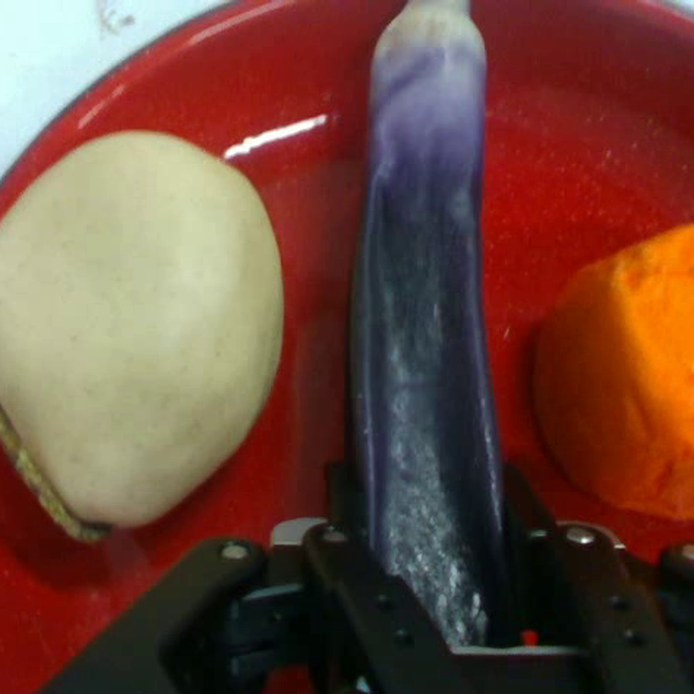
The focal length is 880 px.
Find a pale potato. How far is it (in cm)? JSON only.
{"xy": [128, 324], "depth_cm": 18.3}
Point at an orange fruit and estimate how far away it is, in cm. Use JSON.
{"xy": [647, 366], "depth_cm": 17.4}
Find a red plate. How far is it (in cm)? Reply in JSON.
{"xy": [289, 176], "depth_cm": 25.9}
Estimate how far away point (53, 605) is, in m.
0.22
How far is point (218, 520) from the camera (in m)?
0.23
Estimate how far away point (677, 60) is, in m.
0.22
